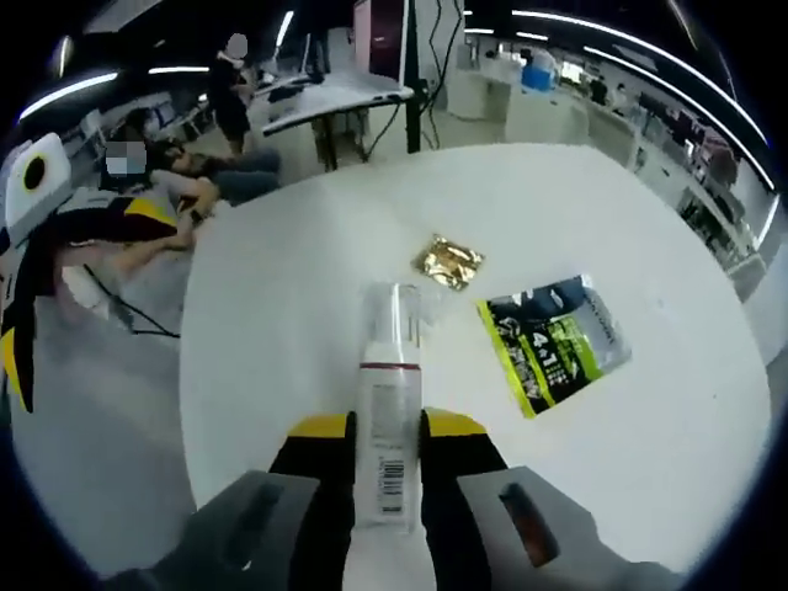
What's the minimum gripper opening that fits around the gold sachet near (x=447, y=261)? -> About 0.066 m
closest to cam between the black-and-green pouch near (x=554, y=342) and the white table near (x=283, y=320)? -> The black-and-green pouch
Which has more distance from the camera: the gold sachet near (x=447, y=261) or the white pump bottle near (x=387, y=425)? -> The gold sachet
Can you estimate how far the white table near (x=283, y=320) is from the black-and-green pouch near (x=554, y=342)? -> About 0.266 m
